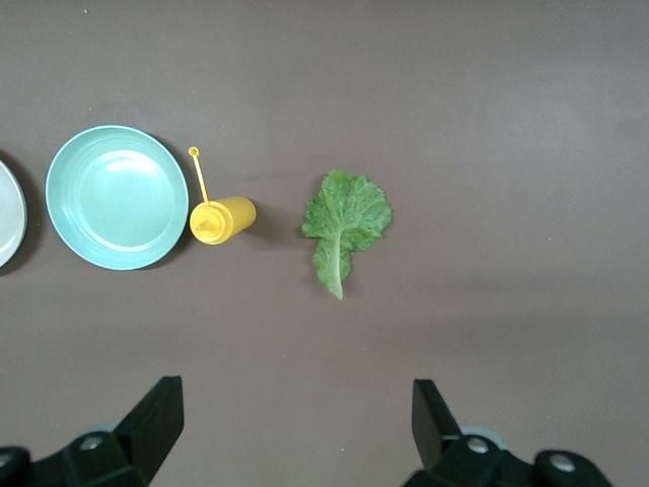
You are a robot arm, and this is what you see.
**Question:** xyz of the green lettuce leaf relative to the camera, in millimetres, axes x forward, y left, z up.
**Answer:** (544, -30, 41)

